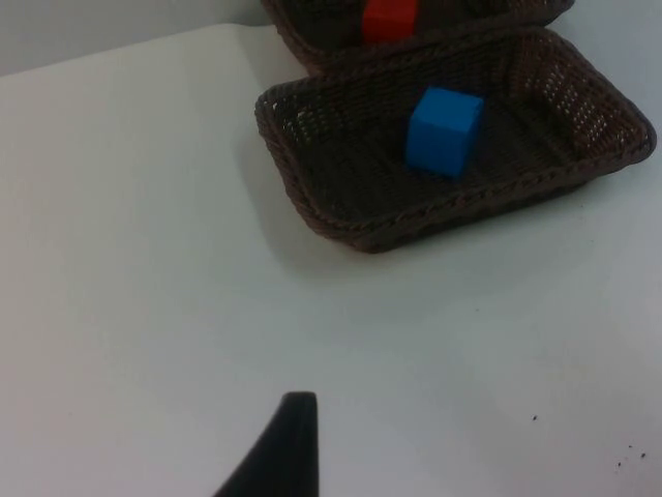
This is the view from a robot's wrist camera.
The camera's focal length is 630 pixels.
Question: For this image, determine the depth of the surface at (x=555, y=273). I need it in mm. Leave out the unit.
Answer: 496

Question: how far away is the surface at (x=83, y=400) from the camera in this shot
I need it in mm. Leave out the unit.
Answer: 437

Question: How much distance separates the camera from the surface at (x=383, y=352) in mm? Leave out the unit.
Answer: 454

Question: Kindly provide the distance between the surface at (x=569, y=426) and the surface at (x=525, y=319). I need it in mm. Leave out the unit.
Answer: 84

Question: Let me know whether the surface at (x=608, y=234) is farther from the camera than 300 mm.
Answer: yes

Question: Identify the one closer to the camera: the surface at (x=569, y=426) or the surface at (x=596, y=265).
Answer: surface at (x=569, y=426)

